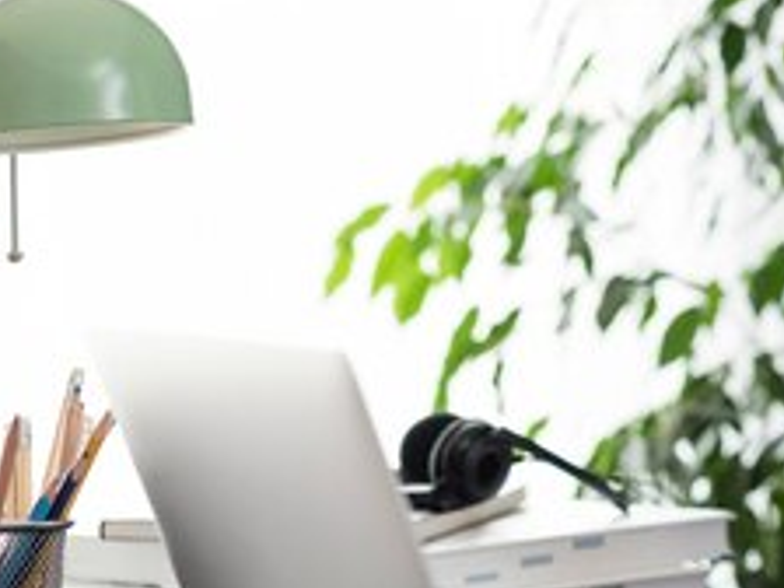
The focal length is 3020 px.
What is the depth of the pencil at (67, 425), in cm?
153.8
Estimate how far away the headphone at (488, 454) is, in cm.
176.5
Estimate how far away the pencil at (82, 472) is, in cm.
150.7
